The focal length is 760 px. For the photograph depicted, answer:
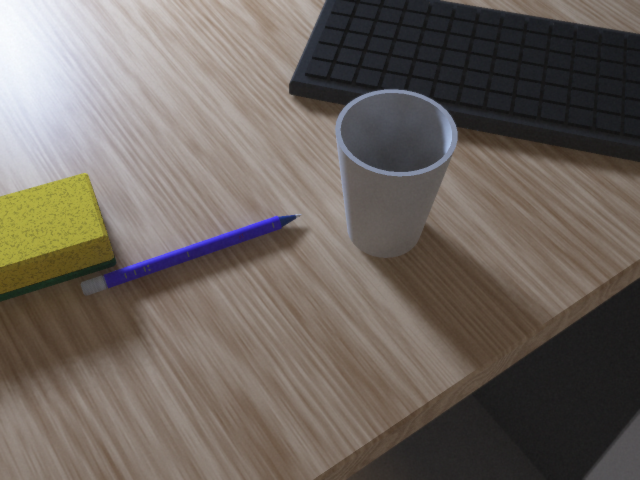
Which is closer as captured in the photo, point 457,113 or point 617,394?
point 457,113

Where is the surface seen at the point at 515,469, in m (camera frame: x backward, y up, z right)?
(-1.268, -0.385, 0.328)

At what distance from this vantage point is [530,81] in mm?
552

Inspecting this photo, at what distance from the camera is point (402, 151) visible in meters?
0.465

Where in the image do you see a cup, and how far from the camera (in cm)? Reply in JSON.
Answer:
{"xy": [393, 146], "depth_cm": 46.4}

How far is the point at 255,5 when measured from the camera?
2.060 feet

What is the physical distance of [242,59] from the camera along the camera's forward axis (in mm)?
586

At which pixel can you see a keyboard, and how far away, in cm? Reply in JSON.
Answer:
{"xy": [483, 69], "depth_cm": 55.7}

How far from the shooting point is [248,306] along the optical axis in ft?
1.477

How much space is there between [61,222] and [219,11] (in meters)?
0.258

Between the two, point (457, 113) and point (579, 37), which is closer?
point (457, 113)

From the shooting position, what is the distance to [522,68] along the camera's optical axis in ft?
1.830

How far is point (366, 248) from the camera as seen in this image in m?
0.470

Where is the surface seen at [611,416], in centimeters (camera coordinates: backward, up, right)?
(-101.7, -23.8, 39.2)

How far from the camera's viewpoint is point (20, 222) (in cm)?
45.0

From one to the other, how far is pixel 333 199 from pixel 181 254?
0.353 feet

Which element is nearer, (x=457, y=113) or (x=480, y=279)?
(x=480, y=279)

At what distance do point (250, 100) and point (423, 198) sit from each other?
191 millimetres

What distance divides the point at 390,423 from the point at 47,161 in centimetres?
29.4
